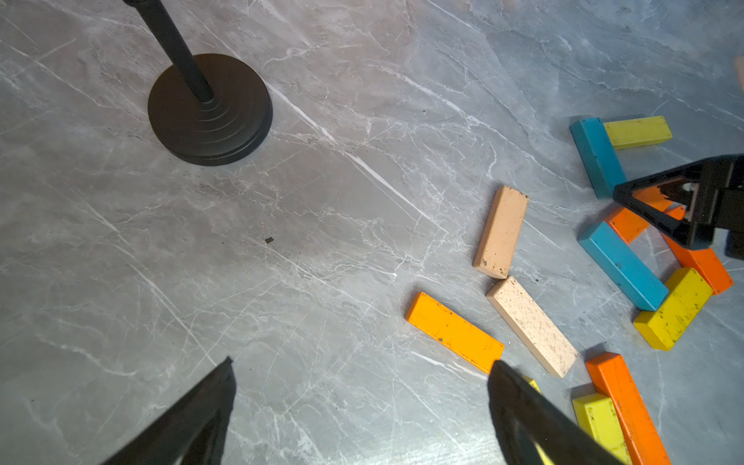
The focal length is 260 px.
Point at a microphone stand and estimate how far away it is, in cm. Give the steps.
Pixel: (210, 109)
Endpoints: (152, 87), (248, 66)
Size in the image = √((248 − 152)² + (87 − 66)²) = 98 px
True size ≈ 9.3 cm
Depth = focal length × true size / size in the image = 260 × 9.3 / 98 = 24.7 cm
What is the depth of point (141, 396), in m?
0.203
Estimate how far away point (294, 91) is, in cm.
28.6
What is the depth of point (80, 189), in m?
0.236
